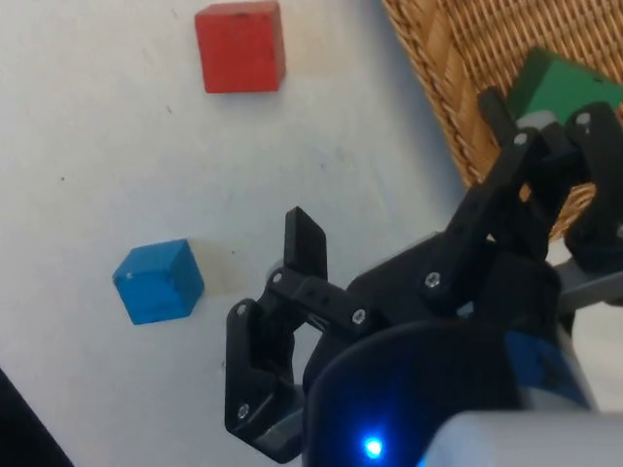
Would it be a mistake to describe the red block @ x=238, y=34 as being to the right of the green block @ x=552, y=83 in this photo? Yes
In standard image coordinates, where y grows downward, which of the blue block @ x=159, y=282 or the green block @ x=552, y=83 has the larger y value? The blue block
Which side edge, left or right, could the green block @ x=552, y=83 reach only after the longer sideways trip? Left
If only the right half of the picture were kept, would the part of the wicker basket @ x=468, y=46 be cropped out? No
Suppose the image were accidentally flipped left-to-right. On which side of centre would the blue block @ x=159, y=282 then be, left or right? Right
